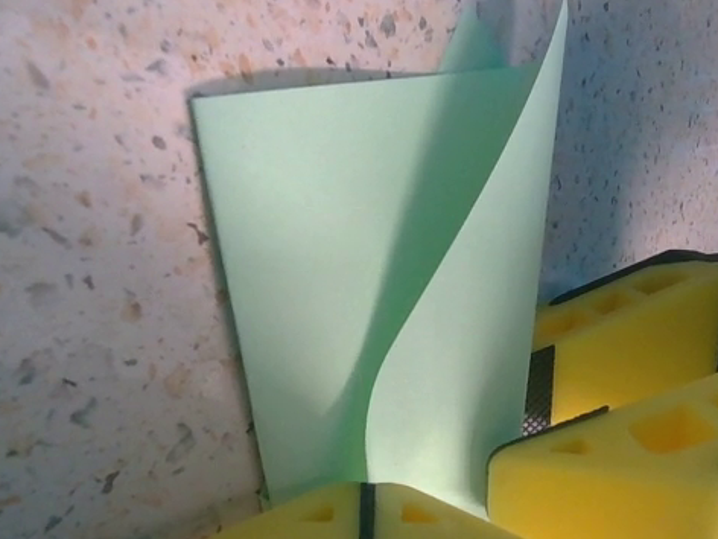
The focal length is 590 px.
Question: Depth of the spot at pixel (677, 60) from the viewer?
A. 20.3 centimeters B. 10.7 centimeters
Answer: A

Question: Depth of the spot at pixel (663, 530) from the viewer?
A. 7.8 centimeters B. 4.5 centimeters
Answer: A

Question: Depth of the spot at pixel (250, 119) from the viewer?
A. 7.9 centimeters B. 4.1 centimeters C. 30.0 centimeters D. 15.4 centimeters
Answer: A

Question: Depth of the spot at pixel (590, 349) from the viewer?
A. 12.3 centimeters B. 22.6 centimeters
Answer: A

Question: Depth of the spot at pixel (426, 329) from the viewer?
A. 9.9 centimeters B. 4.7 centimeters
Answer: A

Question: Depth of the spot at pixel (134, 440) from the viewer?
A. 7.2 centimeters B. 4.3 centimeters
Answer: A

